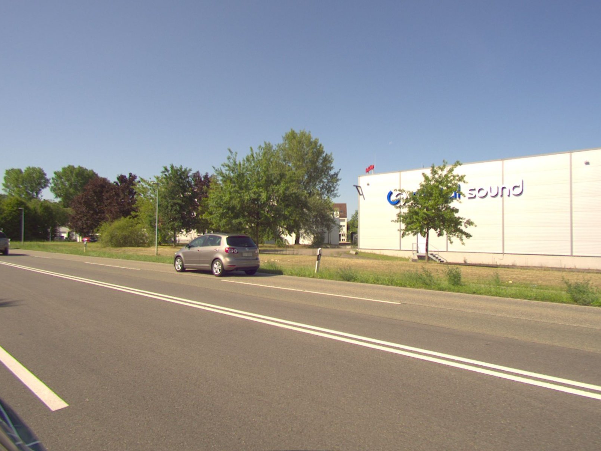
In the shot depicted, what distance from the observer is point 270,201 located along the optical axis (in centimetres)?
3070

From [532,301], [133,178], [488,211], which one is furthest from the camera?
[133,178]

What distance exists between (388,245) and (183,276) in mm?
30661

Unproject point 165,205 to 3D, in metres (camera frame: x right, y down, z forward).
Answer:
(-13.75, -2.03, 38.06)

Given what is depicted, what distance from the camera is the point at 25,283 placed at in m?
11.0

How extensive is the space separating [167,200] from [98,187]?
88.2 ft

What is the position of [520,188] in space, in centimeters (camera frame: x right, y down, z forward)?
(1920, -311, 3272)

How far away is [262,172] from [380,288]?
1927cm

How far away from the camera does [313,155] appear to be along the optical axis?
56.1 meters

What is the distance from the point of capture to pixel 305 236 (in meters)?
62.8

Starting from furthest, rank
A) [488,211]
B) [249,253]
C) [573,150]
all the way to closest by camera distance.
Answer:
1. [488,211]
2. [573,150]
3. [249,253]

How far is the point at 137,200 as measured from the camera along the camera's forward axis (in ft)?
163

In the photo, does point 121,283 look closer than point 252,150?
Yes

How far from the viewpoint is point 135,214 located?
4869 centimetres

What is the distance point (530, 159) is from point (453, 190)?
736 inches

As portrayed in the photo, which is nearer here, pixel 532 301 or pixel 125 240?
pixel 532 301

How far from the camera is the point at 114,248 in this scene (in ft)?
128

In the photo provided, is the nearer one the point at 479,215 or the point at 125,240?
the point at 479,215

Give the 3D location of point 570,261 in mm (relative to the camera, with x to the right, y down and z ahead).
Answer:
(21808, 2832, 30331)

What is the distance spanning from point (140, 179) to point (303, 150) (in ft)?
74.9

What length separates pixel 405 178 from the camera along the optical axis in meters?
40.0

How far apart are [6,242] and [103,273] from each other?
52.0 feet

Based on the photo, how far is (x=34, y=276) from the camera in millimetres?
12738
